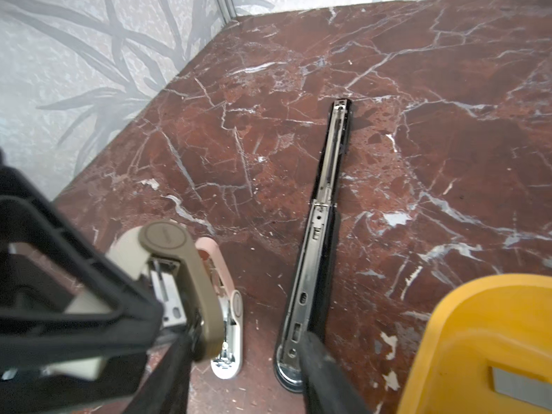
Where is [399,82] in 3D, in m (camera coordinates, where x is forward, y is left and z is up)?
(0.331, -0.154, 0.150)

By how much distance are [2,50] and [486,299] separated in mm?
691

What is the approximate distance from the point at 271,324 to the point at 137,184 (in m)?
0.307

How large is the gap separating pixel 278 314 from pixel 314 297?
0.152 ft

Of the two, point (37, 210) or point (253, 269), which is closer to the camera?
point (37, 210)

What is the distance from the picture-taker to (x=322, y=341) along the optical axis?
192 mm

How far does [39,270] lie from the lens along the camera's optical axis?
84 mm

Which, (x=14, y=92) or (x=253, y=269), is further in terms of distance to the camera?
(x=14, y=92)

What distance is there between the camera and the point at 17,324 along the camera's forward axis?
0.168 feet

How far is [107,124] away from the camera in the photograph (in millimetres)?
514

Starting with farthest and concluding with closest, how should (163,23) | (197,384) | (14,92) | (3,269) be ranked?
1. (163,23)
2. (14,92)
3. (197,384)
4. (3,269)

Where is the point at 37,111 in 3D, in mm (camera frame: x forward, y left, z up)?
(408, 472, 178)

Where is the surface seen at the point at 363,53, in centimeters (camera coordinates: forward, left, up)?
(38.2, -12.9, 21.7)

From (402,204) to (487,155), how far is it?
0.087 m

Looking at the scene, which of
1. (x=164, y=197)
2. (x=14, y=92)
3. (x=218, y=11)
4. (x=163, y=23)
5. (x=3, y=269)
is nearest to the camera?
(x=3, y=269)

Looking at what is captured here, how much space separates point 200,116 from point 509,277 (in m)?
0.430

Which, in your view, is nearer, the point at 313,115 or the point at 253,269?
the point at 253,269

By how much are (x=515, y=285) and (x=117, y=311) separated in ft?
0.600

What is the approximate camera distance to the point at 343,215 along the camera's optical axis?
0.834ft

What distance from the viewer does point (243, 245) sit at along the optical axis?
0.265 metres

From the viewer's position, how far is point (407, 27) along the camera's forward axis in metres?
0.384

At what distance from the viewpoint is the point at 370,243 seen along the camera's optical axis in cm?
23.3

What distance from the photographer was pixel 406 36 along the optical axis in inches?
14.74
